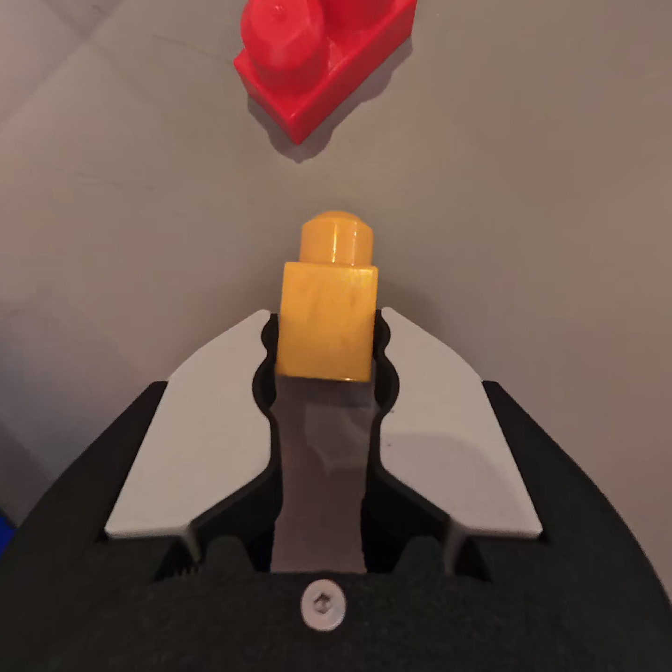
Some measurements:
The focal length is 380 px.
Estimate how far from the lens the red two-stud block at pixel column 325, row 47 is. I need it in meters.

Approximately 0.127 m.

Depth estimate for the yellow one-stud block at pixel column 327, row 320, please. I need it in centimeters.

Approximately 12.3 cm.

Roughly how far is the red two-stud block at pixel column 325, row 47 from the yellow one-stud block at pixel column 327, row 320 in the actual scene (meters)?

Approximately 0.091 m.

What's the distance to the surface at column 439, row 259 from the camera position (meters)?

Approximately 0.153 m.

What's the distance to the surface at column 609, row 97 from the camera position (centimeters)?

Approximately 14.8 cm.

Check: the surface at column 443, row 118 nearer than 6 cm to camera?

No.

